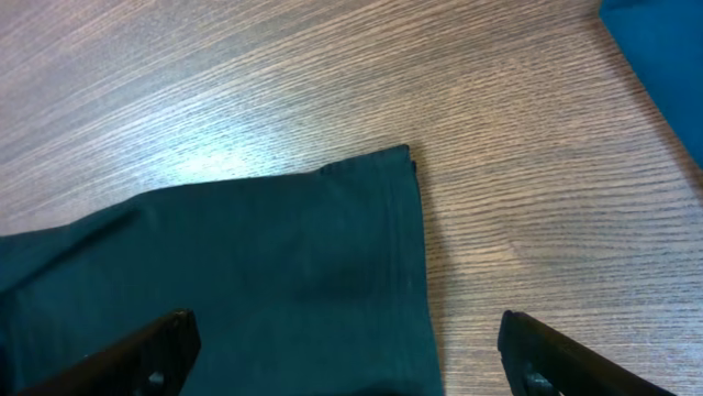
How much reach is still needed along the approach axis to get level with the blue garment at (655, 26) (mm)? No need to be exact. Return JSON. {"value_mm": 84}
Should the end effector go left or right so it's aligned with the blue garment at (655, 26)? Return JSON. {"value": "right"}
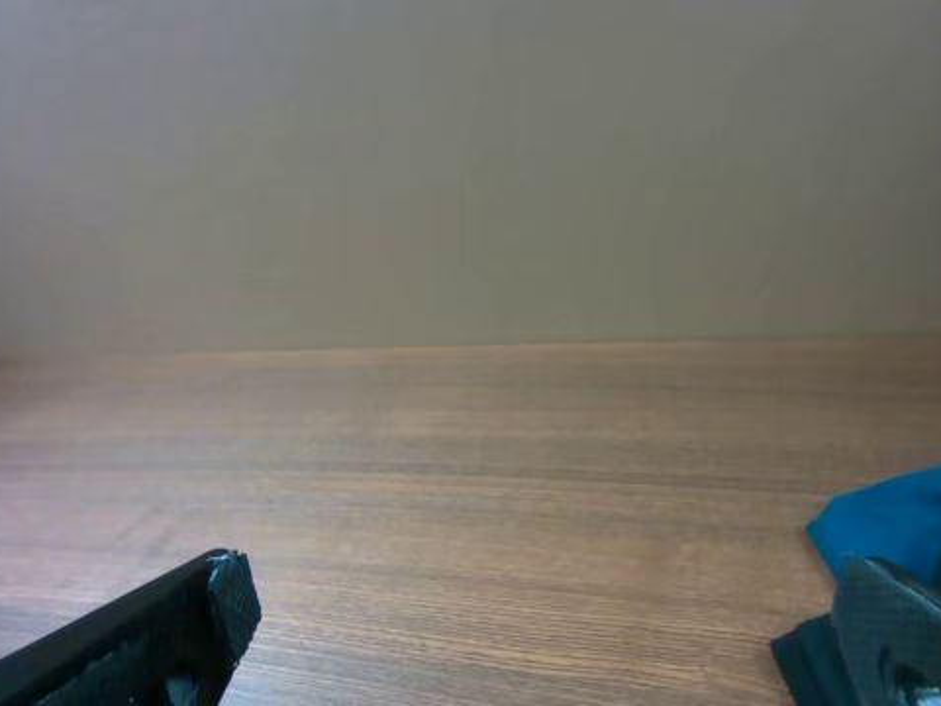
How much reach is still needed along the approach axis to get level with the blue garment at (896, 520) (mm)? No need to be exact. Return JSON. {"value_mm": 201}
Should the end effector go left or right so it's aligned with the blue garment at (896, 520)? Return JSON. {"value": "right"}
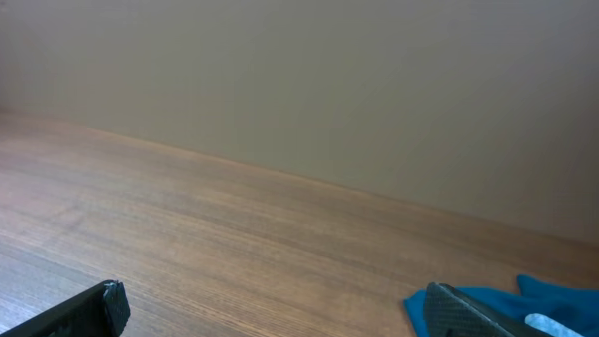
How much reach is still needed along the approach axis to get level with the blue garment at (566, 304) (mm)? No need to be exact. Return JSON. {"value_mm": 204}
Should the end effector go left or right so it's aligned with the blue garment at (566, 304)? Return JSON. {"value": "right"}
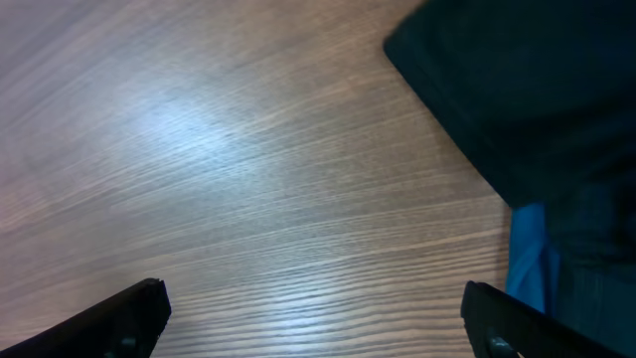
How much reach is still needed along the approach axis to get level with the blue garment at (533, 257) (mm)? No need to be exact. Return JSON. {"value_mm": 99}
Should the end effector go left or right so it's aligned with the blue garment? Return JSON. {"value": "right"}
